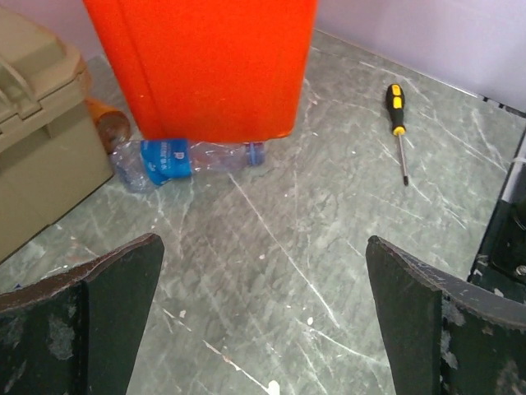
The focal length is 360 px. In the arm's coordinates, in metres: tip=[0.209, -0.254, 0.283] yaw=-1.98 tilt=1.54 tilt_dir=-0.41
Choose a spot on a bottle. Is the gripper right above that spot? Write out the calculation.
Bottle: at (149, 160)
Where the gripper would land: (257, 374)
Gap right in the image ≈ -0.151 m
Gap up in the image ≈ 0.238 m
Image right, in the arm's axes = (cos(yaw), sin(yaw)) = (cos(-1.98), sin(-1.98)) = (-0.398, -0.917)
Image up, in the arm's axes = (-sin(yaw), cos(yaw)) = (0.917, -0.398)
Move = gap right × image right + gap up × image up = -0.151 × (-0.398, -0.917) + 0.238 × (0.917, -0.398) = (0.278, 0.044) m
Goal = tip + move = (0.209, -0.254) + (0.278, 0.044) = (0.487, -0.210) m
Length of the move = √(0.278² + 0.044²) = 0.281 m
Lined up (within 0.02 m)? 0.281 ≥ 0.02, so no
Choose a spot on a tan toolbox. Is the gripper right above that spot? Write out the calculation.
Tan toolbox: at (18, 156)
Where the gripper would land: (257, 374)
Gap right in the image ≈ -0.246 m
Gap up in the image ≈ 0.165 m
Image right, in the arm's axes = (cos(yaw), sin(yaw)) = (cos(-1.98), sin(-1.98)) = (-0.398, -0.917)
Image up, in the arm's axes = (-sin(yaw), cos(yaw)) = (0.917, -0.398)
Move = gap right × image right + gap up × image up = -0.246 × (-0.398, -0.917) + 0.165 × (0.917, -0.398) = (0.249, 0.160) m
Goal = tip + move = (0.209, -0.254) + (0.249, 0.160) = (0.458, -0.094) m
Length of the move = √(0.249² + 0.160²) = 0.296 m
Lined up (within 0.02 m)? 0.296 ≥ 0.02, so no
